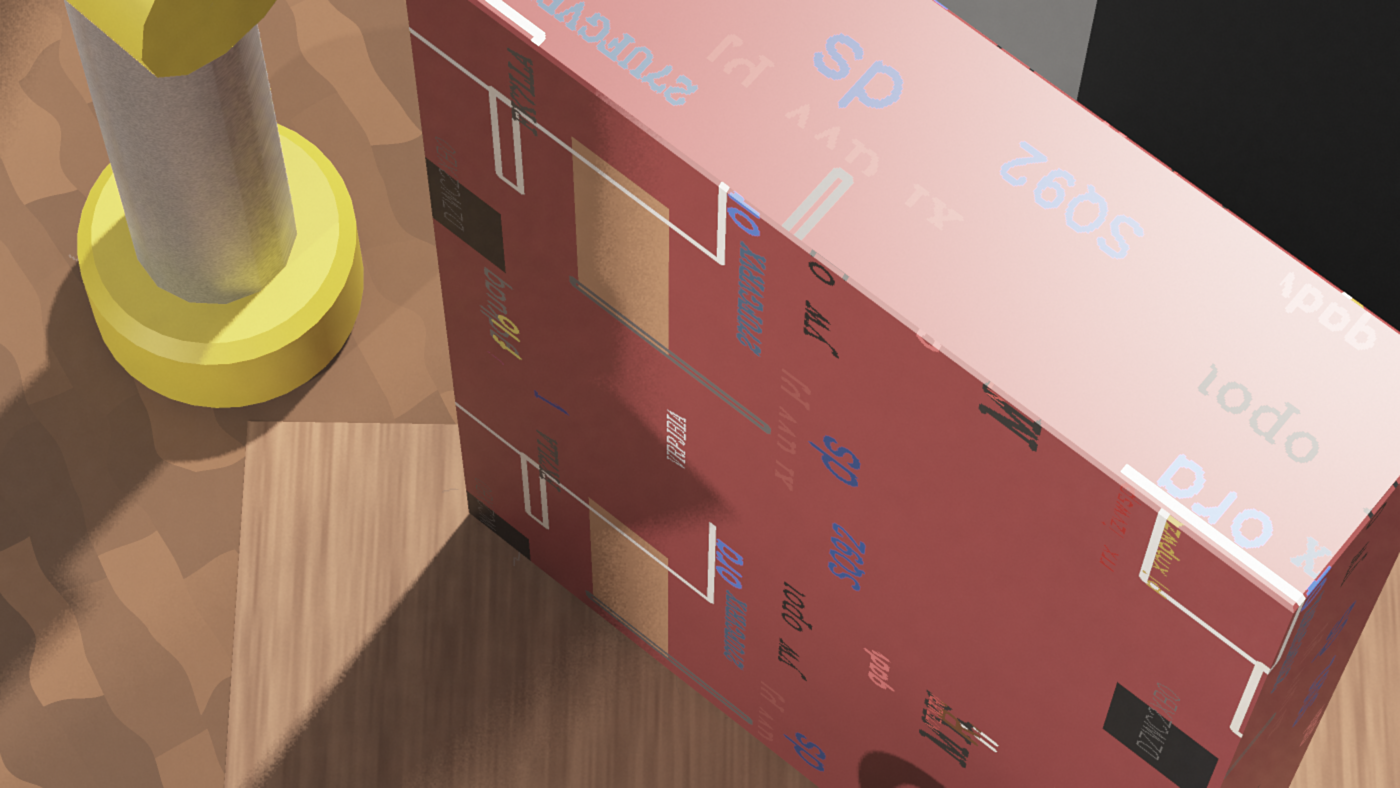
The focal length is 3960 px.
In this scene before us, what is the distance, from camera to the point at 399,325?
1.019 m

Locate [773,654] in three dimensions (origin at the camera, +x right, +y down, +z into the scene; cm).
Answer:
(1.7, 6.0, 91.2)

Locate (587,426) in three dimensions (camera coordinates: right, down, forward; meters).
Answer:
(-0.025, 0.007, 0.878)

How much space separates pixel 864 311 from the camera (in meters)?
0.716

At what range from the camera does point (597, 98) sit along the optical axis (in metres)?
0.726

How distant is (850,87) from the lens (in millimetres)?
726

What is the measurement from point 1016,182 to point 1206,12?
896 mm

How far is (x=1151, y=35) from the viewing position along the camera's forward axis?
5.457ft

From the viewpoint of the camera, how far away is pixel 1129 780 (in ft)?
2.659

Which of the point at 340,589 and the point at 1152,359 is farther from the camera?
the point at 340,589

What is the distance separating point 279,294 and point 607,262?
8.38 inches

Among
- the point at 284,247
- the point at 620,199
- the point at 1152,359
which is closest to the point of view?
the point at 1152,359

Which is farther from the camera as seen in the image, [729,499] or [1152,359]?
[729,499]

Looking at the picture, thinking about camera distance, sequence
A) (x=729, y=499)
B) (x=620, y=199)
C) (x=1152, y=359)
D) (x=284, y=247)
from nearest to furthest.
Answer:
(x=1152, y=359) < (x=620, y=199) < (x=729, y=499) < (x=284, y=247)

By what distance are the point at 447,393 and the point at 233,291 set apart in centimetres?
6.6

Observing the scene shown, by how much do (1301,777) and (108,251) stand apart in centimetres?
32.3

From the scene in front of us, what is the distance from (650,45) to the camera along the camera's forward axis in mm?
729

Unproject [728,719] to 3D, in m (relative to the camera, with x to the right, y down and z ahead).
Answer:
(0.007, 0.080, 0.977)

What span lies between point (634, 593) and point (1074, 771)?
15.7 centimetres

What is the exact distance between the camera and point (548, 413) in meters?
0.890

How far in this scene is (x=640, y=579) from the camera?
0.939m

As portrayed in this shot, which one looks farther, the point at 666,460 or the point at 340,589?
the point at 340,589

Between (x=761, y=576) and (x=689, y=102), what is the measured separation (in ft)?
0.582
